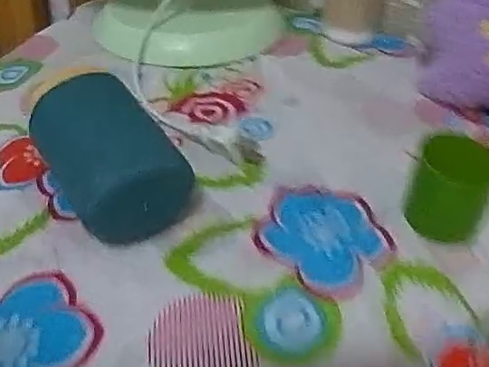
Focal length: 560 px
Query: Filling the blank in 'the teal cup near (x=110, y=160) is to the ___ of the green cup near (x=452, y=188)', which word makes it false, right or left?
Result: right
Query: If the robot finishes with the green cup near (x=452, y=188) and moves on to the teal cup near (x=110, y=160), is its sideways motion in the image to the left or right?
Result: left
